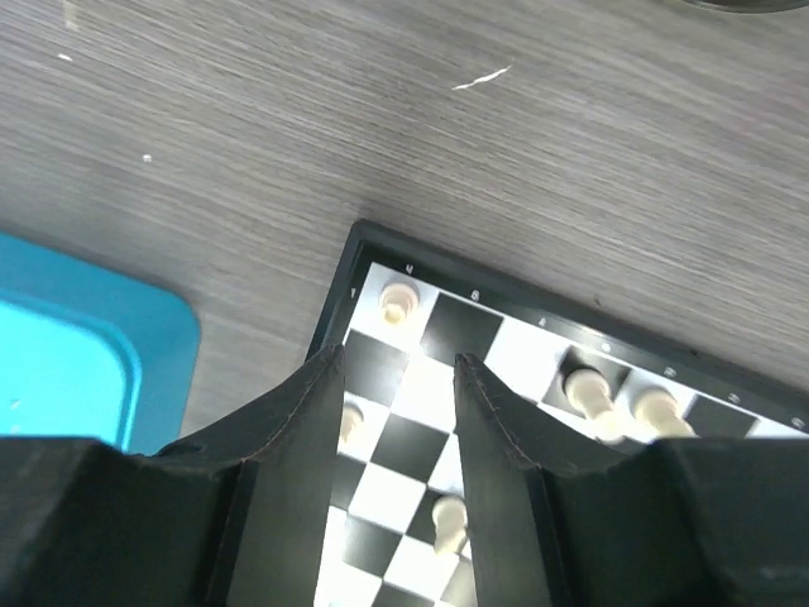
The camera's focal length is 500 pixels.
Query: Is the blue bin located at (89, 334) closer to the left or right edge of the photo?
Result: left
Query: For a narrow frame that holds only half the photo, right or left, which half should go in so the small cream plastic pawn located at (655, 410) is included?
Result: right
